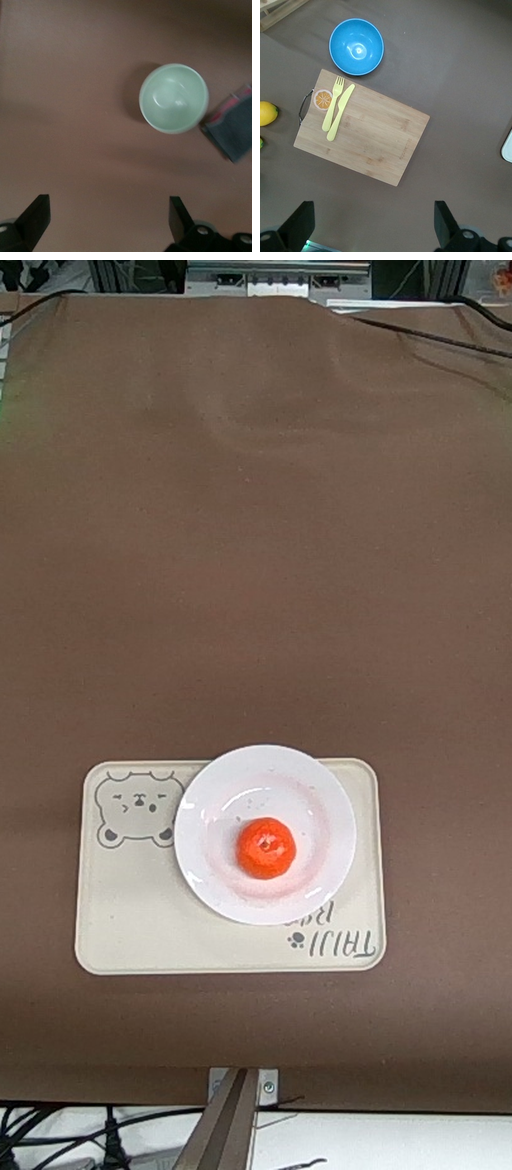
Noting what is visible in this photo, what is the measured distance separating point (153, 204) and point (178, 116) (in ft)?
0.724

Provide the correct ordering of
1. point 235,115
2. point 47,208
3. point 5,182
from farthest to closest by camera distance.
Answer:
point 5,182 → point 235,115 → point 47,208

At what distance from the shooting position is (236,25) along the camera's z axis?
0.382 m

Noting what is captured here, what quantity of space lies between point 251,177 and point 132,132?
30.4 centimetres

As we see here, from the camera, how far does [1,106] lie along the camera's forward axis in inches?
15.50

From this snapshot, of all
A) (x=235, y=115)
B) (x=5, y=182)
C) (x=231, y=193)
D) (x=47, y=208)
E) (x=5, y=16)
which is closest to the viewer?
(x=47, y=208)

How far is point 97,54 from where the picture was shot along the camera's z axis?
380mm

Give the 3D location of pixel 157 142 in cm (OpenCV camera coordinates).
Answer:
(6.8, 3.5, 43.5)

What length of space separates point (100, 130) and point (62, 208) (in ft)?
0.678

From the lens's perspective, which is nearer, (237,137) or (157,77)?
(157,77)

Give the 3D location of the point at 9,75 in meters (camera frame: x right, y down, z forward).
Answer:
(-0.220, -0.095, 0.379)

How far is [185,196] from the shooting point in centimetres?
47.7

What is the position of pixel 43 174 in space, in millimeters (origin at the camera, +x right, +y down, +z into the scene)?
(-180, 106, 438)

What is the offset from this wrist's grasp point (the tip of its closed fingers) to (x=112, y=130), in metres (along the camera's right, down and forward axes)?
(-0.017, -0.050, 0.258)

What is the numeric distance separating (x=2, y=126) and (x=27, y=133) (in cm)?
5.0

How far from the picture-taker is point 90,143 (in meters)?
0.426

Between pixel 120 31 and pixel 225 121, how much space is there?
0.881ft

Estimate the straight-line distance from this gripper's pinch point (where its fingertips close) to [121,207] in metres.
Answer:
0.336

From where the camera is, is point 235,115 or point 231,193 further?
point 231,193

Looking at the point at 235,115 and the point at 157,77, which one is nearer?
the point at 157,77

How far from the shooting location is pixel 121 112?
1.354ft

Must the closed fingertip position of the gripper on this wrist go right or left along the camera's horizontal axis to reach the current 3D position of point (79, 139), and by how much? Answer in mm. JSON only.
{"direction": "left", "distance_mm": 86}

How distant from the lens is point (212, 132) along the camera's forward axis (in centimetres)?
41.2

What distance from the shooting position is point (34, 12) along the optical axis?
1.163 feet

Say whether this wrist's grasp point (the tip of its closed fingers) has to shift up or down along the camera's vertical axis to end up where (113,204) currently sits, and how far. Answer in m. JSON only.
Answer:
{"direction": "down", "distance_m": 0.123}

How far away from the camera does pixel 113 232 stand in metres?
0.491

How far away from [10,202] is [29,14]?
394 millimetres
